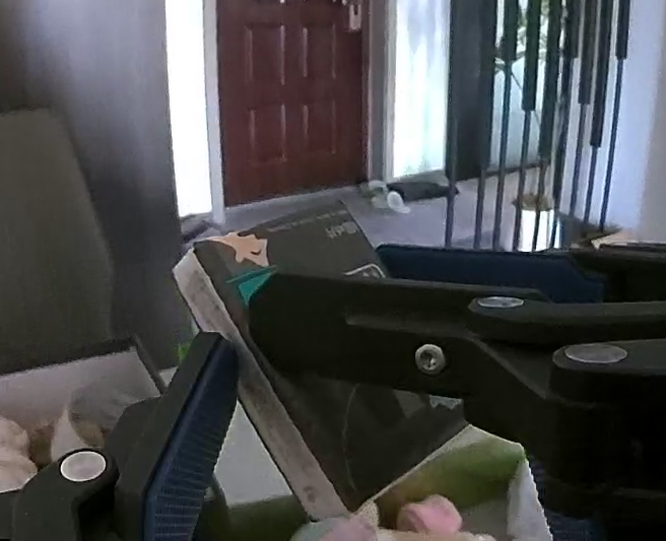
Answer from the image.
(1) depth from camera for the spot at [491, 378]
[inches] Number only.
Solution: 3.1
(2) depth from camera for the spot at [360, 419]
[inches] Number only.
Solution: 4.7
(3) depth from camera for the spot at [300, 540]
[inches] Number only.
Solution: 14.5
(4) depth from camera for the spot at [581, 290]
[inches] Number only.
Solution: 5.3
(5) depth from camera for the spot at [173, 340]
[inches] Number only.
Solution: 58.4
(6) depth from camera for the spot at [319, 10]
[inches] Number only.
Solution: 118.7
